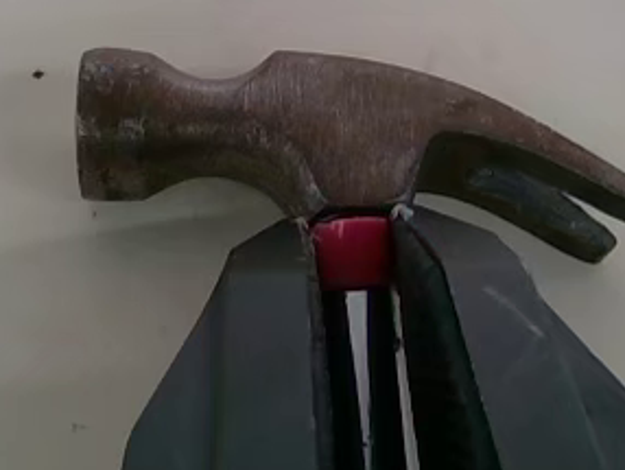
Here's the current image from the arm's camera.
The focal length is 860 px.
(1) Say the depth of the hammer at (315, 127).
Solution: approx. 101 mm
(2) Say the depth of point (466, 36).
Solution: approx. 134 mm
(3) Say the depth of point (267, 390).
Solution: approx. 69 mm
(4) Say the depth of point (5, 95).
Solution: approx. 117 mm
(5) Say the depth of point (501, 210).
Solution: approx. 113 mm
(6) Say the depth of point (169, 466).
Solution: approx. 66 mm
